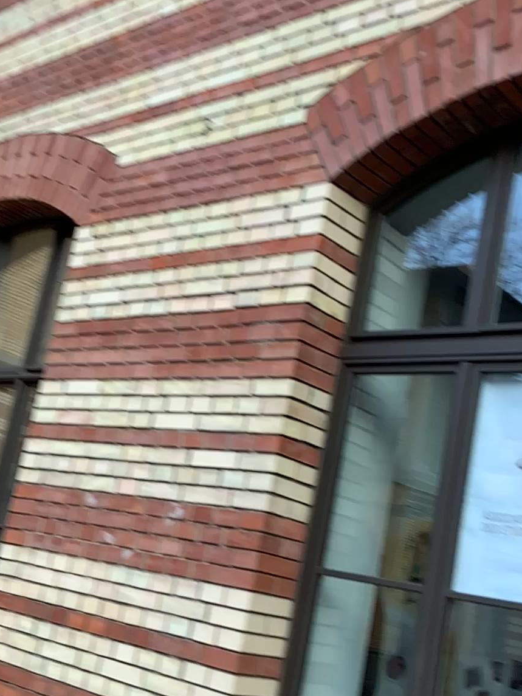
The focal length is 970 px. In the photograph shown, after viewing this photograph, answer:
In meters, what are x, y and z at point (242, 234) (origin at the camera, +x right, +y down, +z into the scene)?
(-0.08, -0.45, 3.83)

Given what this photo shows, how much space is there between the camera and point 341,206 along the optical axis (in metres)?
3.76

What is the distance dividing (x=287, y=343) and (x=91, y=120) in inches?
72.7

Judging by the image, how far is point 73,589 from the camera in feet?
12.5

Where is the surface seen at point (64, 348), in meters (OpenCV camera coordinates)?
(-0.88, 0.00, 4.34)

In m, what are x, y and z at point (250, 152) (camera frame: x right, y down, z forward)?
(-0.04, -0.79, 3.96)

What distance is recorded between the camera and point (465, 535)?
317cm

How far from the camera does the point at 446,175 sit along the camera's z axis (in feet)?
12.7

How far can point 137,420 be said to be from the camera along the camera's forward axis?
3874 millimetres

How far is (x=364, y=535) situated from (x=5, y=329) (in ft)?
6.87

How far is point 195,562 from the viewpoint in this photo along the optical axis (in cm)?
346

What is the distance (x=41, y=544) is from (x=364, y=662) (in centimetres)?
150

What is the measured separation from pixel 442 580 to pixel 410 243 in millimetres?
2082

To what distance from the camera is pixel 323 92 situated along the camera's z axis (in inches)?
149

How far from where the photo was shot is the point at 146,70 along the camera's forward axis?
181 inches

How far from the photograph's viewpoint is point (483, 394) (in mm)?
3285

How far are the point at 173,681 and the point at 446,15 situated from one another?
8.37 ft
